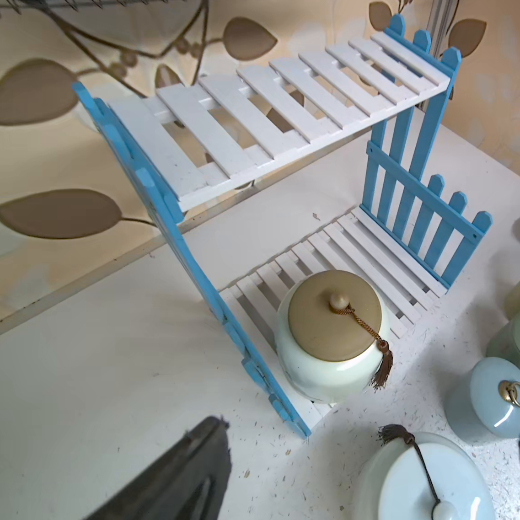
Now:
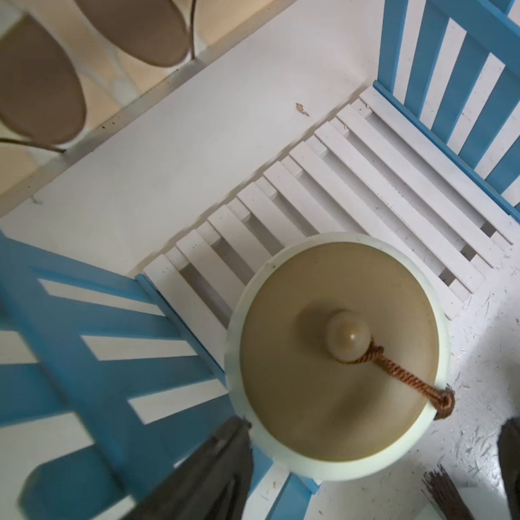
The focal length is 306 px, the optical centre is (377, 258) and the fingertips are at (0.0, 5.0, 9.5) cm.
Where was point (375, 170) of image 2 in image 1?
[358, 251]
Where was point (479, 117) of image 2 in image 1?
[415, 226]
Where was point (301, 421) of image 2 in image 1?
[314, 340]
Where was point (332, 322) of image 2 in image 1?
[333, 292]
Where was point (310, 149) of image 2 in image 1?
[320, 237]
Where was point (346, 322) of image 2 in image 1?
[339, 292]
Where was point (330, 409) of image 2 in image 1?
[328, 333]
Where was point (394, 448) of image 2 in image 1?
[358, 359]
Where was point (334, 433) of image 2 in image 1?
[329, 344]
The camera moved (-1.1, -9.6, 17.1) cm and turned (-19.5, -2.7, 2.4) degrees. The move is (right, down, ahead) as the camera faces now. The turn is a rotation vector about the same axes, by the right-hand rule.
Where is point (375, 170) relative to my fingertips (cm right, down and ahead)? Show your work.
Same point in image 1: (358, 251)
Lens distortion: small, but non-square pixels can throw off triangulation
Estimated depth: about 29.9 cm
Right of the camera: about -0.2 cm
Down from the camera: about -8.0 cm
Offset = (right, down, depth) - fingertips = (-0.2, -8.0, 29.9) - (0.0, 5.0, 9.5) = (-0.2, -13.0, 20.4) cm
Between the fingers? no
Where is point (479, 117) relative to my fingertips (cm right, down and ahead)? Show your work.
Same point in image 1: (415, 226)
Lens distortion: small
Without the rotation = (415, 226) rotated by (19.5, 2.7, -2.4) degrees = (431, 109)
Disparity in x = 431 - 479 = -48 px
Pixels from centre = 431 - 377 = 54 px
Depth = (focal length * move right - pixels from centre * move ahead) / disparity = (306 * (-1.1) - 54 * 17.1) / (-48) = (-336.6 - 923.4) / (-48) = -1260 / (-48) = 26.2 cm
Right of the camera: about 8.7 cm
Down from the camera: about -11.3 cm
Offset = (right, down, depth) - fingertips = (8.7, -11.3, 26.2) - (0.0, 5.0, 9.5) = (8.7, -16.3, 16.7) cm
Between the fingers? no
